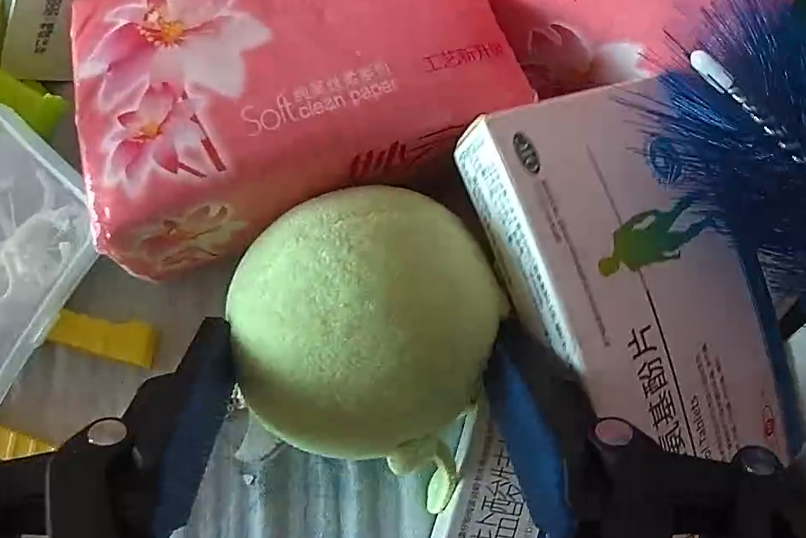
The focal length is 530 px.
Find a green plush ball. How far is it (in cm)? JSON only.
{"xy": [365, 319], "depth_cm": 9.8}
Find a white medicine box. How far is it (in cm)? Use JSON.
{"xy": [630, 268], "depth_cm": 10.3}
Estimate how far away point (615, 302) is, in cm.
10.0
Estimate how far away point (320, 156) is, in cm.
11.8
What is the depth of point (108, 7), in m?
0.131
